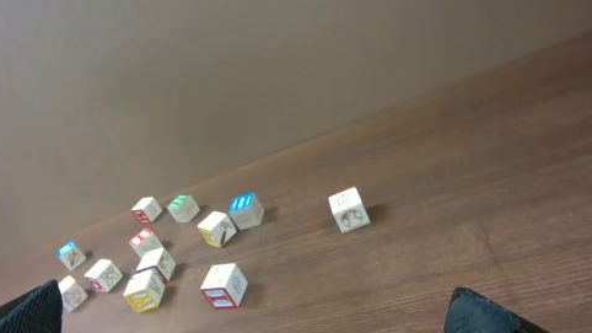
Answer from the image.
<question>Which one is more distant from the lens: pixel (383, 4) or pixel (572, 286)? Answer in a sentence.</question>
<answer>Pixel (383, 4) sits farther back.</answer>
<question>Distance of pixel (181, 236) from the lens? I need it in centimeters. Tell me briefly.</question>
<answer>Roughly 53.7 centimeters.</answer>
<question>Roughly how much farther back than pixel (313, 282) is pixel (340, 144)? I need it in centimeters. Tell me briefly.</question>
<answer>By about 20.8 centimeters.</answer>
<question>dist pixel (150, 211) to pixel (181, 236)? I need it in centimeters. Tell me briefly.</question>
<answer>Looks like 10.5 centimeters.</answer>
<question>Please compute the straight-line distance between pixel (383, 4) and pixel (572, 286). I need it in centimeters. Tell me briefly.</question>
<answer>About 40.8 centimeters.</answer>
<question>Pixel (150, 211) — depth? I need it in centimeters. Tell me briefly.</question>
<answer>About 61.0 centimeters.</answer>
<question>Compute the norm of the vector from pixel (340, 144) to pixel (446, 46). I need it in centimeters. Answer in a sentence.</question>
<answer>It comes to 19.9 centimeters.</answer>
